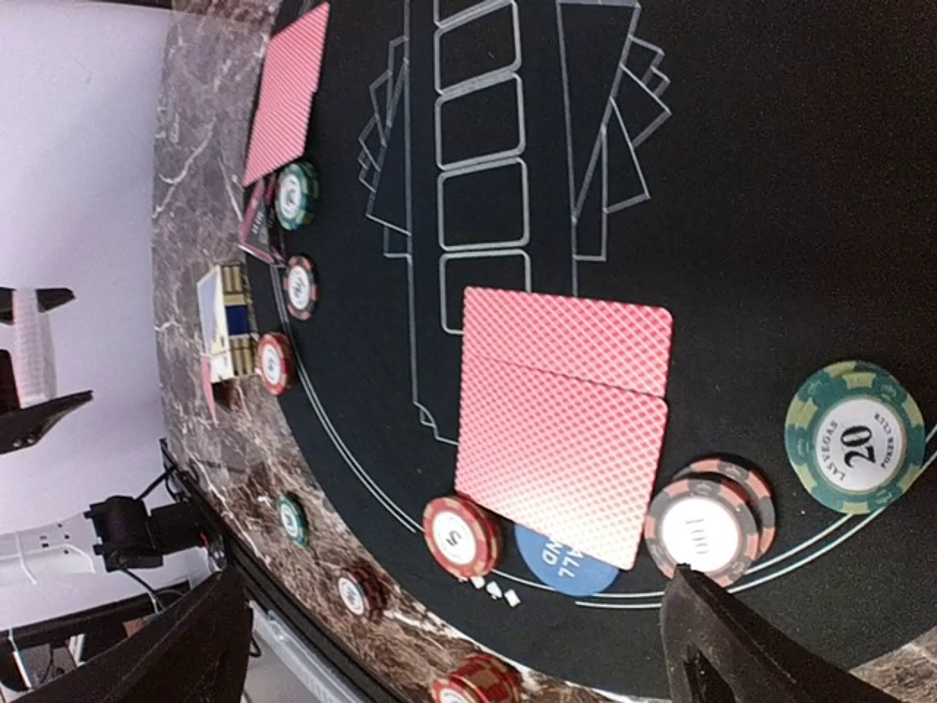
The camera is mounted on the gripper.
Counting pixel columns from the left edge, does the green chip @ column 297, row 183 sit in a lower-numbered column than the red-backed card @ column 606, row 343?

Yes

If y counts upward from the bottom of the image, does min(y of the red-backed card @ column 606, row 343, y of the green chip @ column 297, row 183) equal the y of the red-backed card @ column 606, row 343?

Yes

Is pulling the red-backed card @ column 606, row 343 to the right in the photo a way to move it away from the green chip @ column 297, row 183?

Yes

